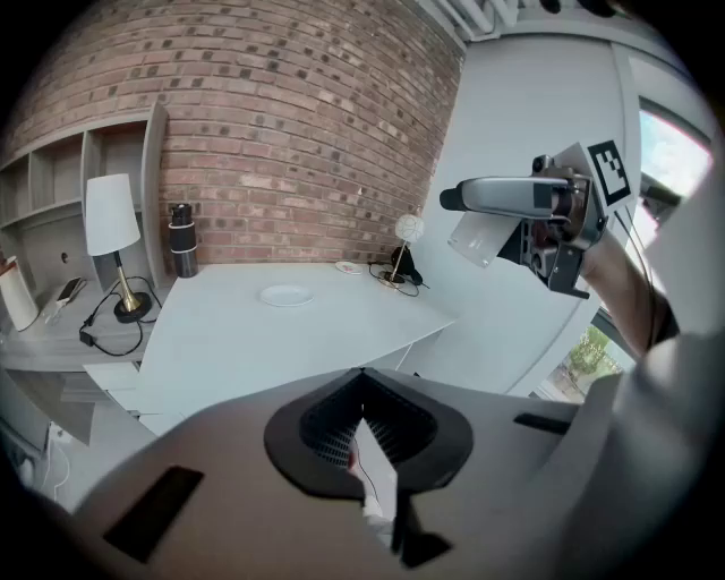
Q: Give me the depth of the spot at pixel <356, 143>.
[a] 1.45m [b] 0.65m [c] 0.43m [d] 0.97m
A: [b] 0.65m
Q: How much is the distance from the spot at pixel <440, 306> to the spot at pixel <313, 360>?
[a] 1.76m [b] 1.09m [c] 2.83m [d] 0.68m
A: [d] 0.68m
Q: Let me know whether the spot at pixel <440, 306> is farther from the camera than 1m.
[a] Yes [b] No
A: [b] No
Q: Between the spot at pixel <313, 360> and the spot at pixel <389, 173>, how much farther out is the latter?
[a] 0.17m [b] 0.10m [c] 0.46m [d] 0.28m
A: [c] 0.46m
